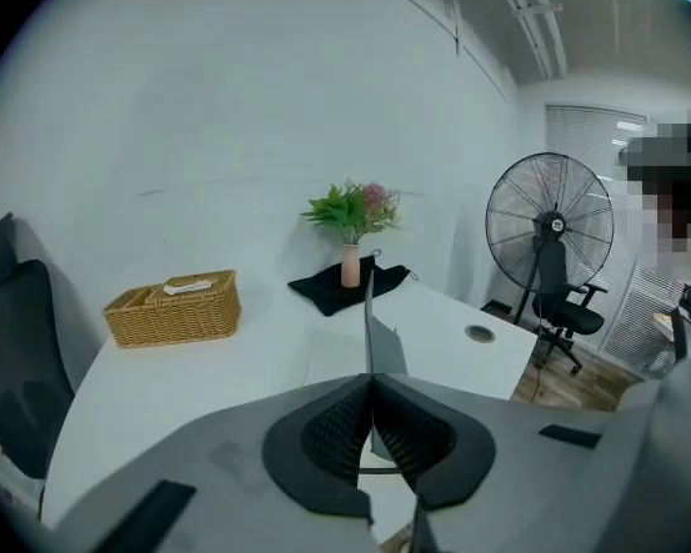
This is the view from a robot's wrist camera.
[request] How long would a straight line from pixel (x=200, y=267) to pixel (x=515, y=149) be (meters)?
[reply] 2.458 meters
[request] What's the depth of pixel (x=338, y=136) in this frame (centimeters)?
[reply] 51.4 centimeters
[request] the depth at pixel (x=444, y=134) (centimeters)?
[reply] 71.8 centimeters
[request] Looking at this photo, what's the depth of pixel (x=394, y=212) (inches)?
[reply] 20.8 inches
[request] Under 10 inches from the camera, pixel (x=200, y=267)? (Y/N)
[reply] N
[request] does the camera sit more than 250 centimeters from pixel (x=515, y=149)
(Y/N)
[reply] N
